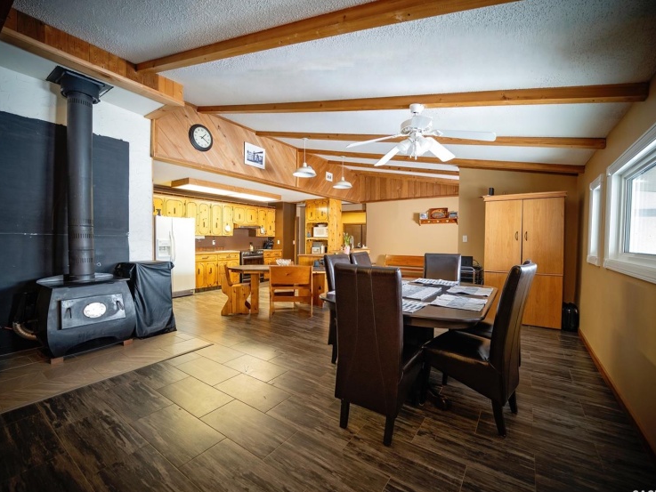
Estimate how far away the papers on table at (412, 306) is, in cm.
207.6
